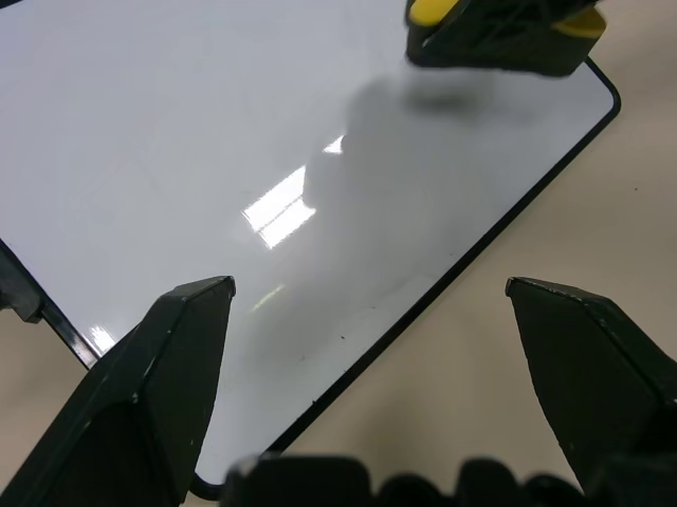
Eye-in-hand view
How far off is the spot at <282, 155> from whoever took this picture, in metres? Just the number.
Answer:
0.170
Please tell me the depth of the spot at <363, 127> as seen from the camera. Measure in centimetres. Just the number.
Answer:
18.1
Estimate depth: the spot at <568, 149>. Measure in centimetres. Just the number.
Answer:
20.2
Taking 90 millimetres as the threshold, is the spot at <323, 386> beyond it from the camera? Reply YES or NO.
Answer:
YES.
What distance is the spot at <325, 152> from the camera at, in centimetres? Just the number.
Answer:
17.5
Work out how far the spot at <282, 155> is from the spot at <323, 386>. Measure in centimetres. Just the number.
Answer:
9.2
